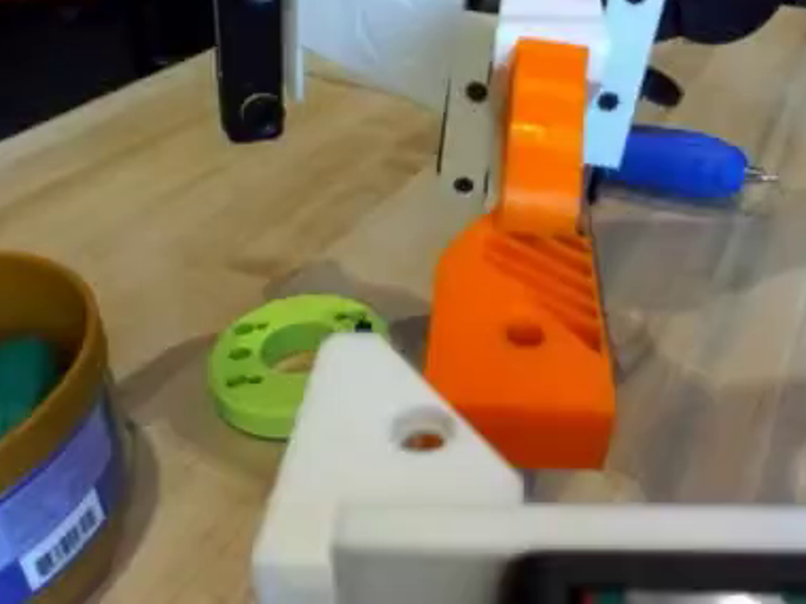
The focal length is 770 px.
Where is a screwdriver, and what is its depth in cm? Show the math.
Pixel: (681, 162)
Edge pixels: (687, 197), (699, 132)
Apparent span = sqrt((699 - 687)^2 + (197 - 132)^2) = 66 px
Actual span: about 4.5 cm
Distance = focal length * actual span / apparent span = 770 * 4.5 / 66 = 52.5 cm
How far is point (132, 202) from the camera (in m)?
0.532
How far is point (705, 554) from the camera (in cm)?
10.3
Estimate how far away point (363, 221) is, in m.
0.516
